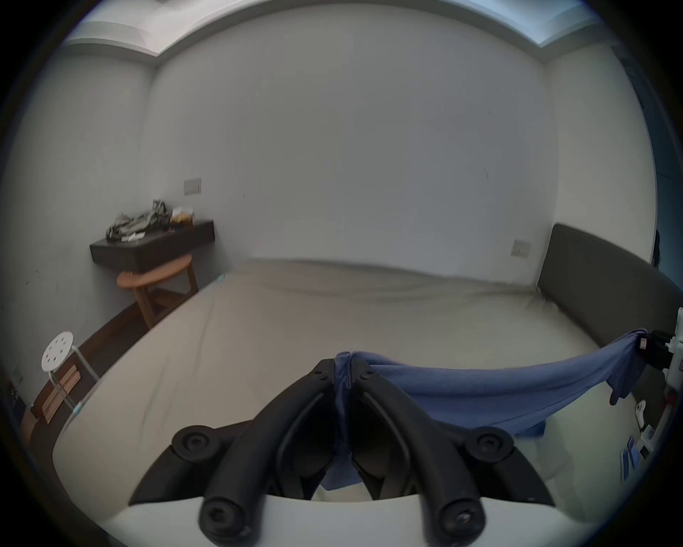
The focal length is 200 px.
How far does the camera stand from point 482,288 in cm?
96.1

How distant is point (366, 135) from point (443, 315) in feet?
3.034

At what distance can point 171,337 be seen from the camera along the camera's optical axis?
483mm

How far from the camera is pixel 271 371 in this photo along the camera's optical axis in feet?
1.478

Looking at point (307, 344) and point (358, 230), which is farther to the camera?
point (358, 230)

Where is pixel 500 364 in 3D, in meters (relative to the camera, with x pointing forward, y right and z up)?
(0.462, 0.493, -0.282)

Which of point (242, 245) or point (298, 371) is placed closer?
point (298, 371)

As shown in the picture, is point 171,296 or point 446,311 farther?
point 171,296

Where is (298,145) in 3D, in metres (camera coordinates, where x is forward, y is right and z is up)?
(0.919, -0.230, 0.681)

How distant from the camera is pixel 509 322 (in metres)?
0.669

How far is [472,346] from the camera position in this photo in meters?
0.553

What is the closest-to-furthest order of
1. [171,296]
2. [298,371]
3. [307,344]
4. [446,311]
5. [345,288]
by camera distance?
[298,371] → [307,344] → [446,311] → [345,288] → [171,296]

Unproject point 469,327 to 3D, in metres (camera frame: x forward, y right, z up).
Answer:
(0.649, 0.480, -0.201)

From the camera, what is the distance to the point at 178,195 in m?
1.080

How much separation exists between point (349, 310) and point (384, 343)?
0.660 feet

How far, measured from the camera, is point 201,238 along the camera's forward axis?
3.426ft

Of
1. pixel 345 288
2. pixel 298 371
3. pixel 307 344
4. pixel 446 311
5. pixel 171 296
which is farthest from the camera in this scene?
pixel 171 296

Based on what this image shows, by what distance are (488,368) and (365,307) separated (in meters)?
0.484

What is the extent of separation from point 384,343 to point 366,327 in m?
0.091

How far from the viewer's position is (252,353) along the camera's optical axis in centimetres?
49.6

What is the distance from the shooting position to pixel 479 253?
40.52 inches

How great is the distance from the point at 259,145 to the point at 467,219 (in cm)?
123.7

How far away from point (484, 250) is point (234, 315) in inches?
52.18
